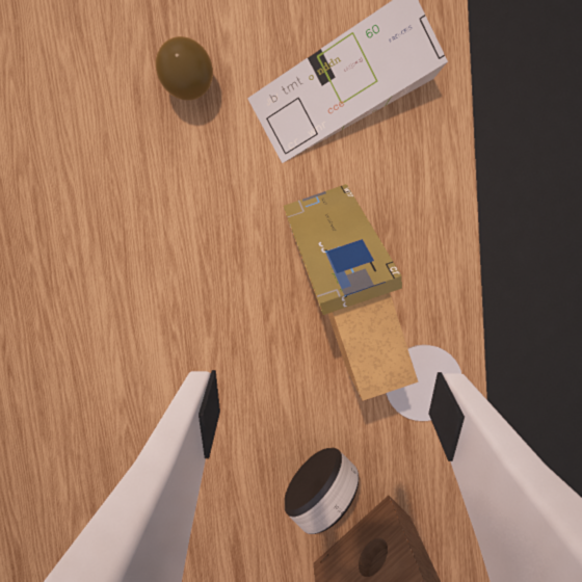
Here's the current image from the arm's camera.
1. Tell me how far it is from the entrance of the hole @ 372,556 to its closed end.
1.6 centimeters
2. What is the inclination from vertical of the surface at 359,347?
90 deg
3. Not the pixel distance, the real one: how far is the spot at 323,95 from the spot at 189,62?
13.8 centimeters
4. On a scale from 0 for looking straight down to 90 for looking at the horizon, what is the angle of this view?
5 deg
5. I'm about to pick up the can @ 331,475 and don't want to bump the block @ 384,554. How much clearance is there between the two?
6.6 centimeters
